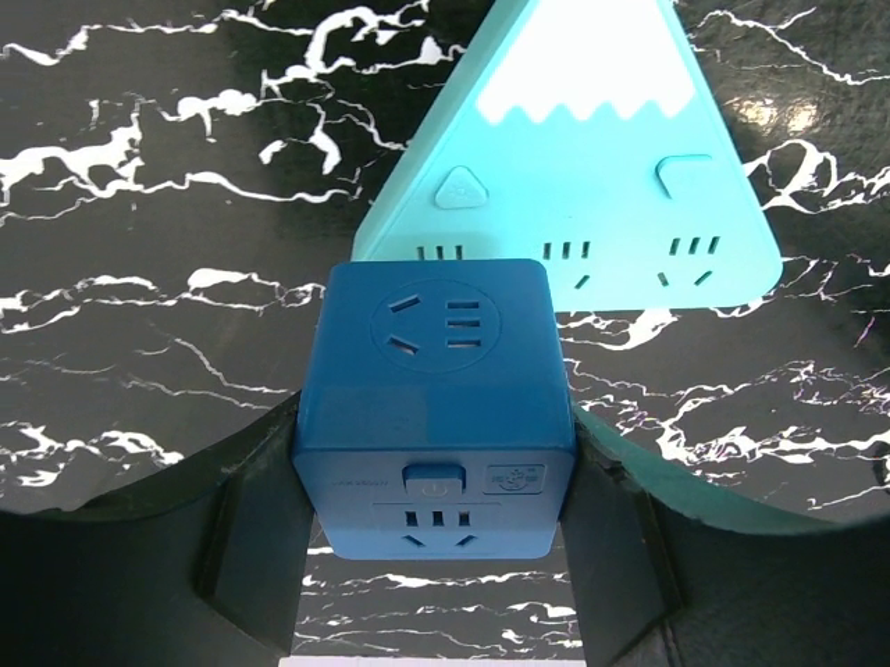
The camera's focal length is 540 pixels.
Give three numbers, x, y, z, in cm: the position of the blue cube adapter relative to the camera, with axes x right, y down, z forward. (-0.3, 0.8, 12.0)
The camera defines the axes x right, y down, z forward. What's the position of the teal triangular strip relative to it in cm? (3.8, -5.5, 15.0)
